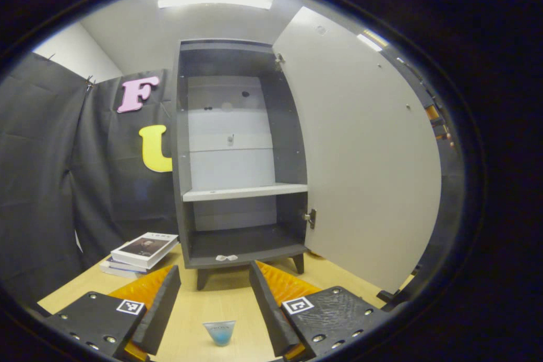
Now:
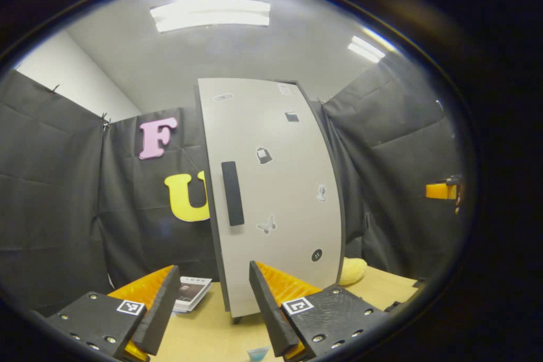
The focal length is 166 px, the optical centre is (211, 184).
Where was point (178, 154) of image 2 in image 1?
[155, 108]
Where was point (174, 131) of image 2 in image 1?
[155, 87]
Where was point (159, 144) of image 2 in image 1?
[139, 99]
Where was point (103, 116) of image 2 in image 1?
[89, 78]
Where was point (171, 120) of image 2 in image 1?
[154, 78]
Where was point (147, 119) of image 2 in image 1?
[130, 78]
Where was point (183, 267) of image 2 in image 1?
[151, 223]
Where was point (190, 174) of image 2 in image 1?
[165, 125]
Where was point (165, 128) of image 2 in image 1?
[146, 85]
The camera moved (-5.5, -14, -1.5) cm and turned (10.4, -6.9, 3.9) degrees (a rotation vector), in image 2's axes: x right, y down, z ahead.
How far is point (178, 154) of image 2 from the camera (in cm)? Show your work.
Match in image 1: (155, 108)
Lens distortion: too large to triangulate
Depth ~ 109.9 cm
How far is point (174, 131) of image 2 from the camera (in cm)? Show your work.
Match in image 1: (155, 87)
Lens distortion: too large to triangulate
Depth ~ 114.8 cm
